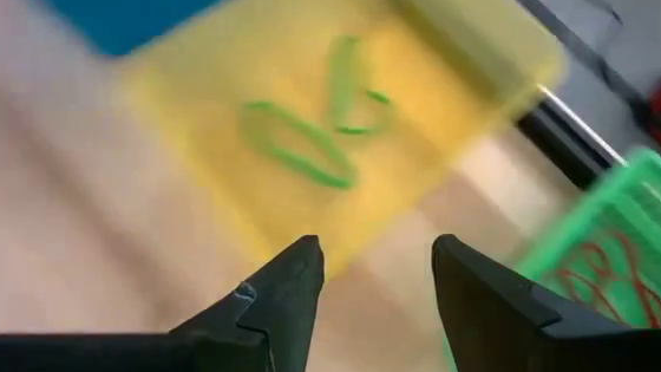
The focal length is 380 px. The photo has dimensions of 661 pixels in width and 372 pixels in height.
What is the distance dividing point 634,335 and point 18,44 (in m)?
0.318

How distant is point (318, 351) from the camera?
20.3 centimetres

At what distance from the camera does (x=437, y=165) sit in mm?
236

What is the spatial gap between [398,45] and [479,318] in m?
0.220

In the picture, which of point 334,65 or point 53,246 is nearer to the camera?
point 53,246

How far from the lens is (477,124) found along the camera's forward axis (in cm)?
24.5

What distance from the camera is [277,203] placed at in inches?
8.80

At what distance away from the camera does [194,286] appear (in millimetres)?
208

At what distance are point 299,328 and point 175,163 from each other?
17.6cm

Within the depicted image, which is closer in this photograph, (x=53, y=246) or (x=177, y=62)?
(x=53, y=246)

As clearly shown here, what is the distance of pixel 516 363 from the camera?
6.4 cm

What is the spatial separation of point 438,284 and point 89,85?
23.8 centimetres

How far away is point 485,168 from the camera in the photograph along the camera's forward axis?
0.790 ft

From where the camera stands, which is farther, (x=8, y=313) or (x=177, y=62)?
(x=177, y=62)

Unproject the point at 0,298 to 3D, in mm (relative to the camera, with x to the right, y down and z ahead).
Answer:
(-167, 57, 199)

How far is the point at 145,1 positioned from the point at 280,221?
16.4 cm

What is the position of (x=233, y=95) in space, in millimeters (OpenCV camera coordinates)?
(-60, -56, 242)

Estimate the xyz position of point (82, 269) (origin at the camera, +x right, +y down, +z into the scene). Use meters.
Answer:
(-0.131, 0.044, 0.206)

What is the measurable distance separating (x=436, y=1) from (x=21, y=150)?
0.844ft

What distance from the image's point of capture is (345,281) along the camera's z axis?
0.214 metres

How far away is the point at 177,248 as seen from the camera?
0.213 meters
